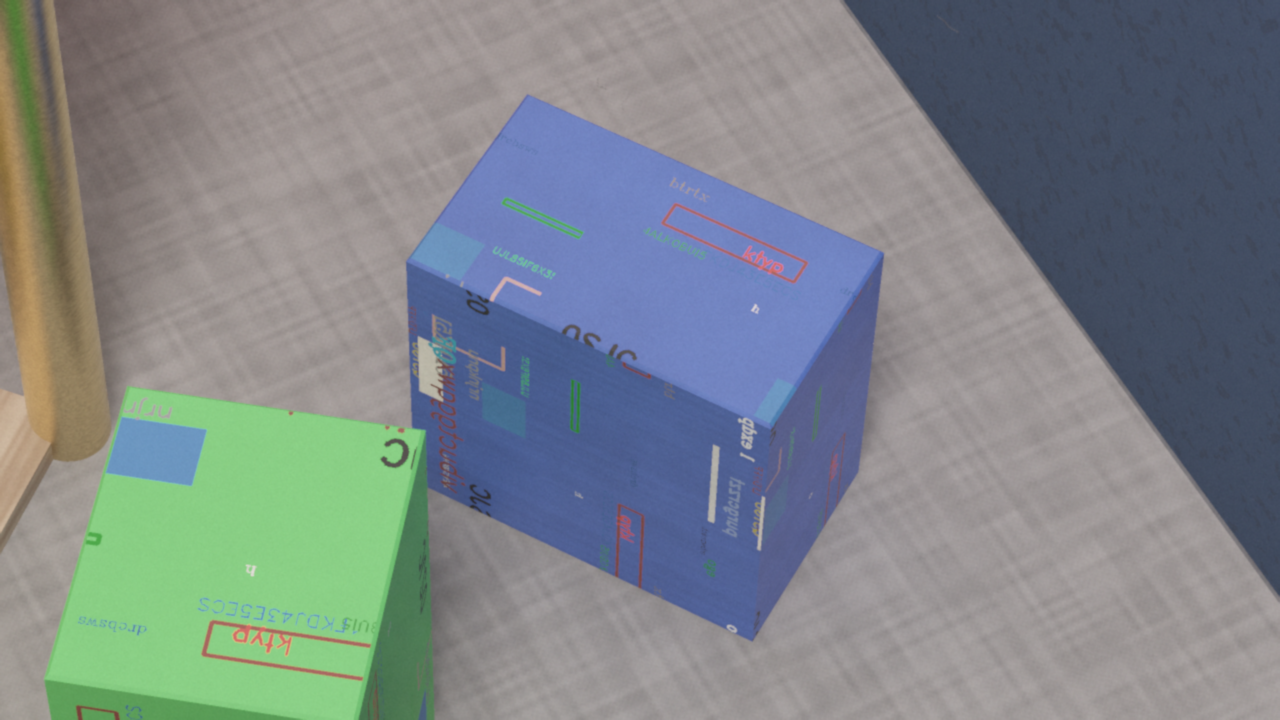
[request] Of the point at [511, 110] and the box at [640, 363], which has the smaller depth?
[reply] the box at [640, 363]
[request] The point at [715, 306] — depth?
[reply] 94.1 centimeters
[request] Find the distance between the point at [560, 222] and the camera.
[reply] 95.3 centimeters
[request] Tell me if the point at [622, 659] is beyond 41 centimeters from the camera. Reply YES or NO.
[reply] YES
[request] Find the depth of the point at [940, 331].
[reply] 104.9 centimeters
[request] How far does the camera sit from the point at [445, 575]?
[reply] 100.5 centimeters
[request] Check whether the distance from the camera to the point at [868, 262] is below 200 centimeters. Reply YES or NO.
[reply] YES
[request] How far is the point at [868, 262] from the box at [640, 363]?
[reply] 5.8 centimeters
